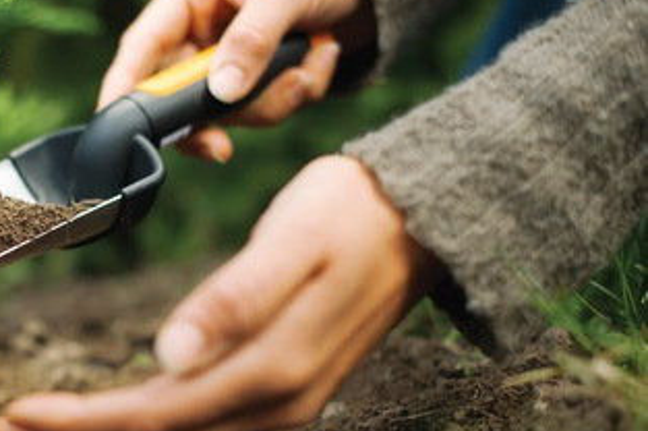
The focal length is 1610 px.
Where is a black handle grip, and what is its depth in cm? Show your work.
Position in the image: (160, 119)
Edge pixels: (71, 170), (305, 36)
Apparent span = sqrt((305 - 71)^2 + (170 - 36)^2) = 270 px
True span: about 11.3 cm
Depth = focal length * true span / apparent span = 1610 * 11.3 / 270 = 67.4 cm
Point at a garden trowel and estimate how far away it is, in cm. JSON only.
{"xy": [108, 156], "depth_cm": 66.0}
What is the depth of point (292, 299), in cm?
53.3
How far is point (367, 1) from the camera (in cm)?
79.6
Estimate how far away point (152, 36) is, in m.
0.76
